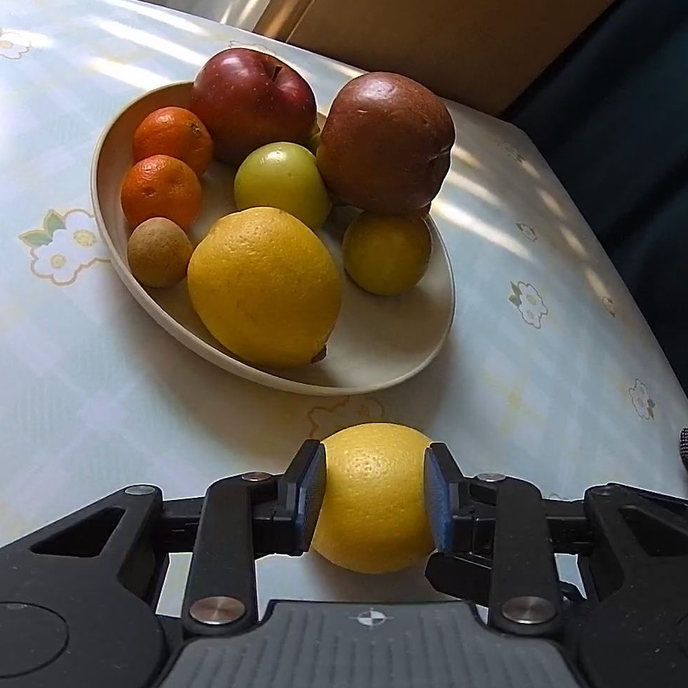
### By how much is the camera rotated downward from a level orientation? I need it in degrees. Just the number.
45

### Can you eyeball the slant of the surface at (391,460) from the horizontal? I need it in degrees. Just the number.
26

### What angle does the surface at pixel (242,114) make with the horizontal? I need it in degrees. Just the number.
72

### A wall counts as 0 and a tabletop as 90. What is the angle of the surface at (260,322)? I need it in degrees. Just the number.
29

